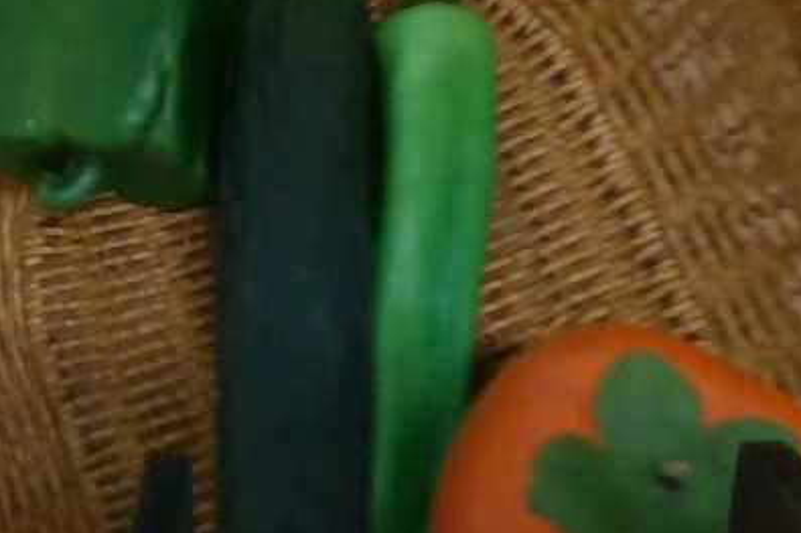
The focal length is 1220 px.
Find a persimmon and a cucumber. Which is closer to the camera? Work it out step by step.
Persimmon: at (623, 489), depth ≈ 23.6 cm
Cucumber: at (299, 264), depth ≈ 27.7 cm
Comparison: 23.6 < 27.7
Closer: persimmon
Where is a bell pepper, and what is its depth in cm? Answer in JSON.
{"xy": [94, 33], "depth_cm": 29.2}
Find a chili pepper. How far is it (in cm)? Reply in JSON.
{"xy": [432, 264], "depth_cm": 29.3}
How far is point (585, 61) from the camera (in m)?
0.32
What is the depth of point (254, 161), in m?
0.29
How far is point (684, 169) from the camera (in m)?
0.30
